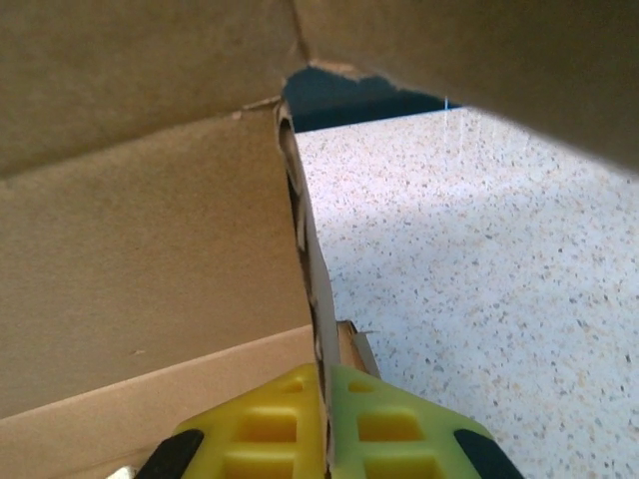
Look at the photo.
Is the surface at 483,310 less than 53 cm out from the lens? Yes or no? Yes
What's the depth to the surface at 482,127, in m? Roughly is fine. Roughly 0.37 m
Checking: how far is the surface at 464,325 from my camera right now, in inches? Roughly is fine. Roughly 9 in
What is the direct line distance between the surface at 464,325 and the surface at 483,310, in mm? Roughly 16 mm
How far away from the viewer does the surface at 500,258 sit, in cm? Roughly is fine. Roughly 26 cm
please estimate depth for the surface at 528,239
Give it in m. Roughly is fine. Roughly 0.26 m
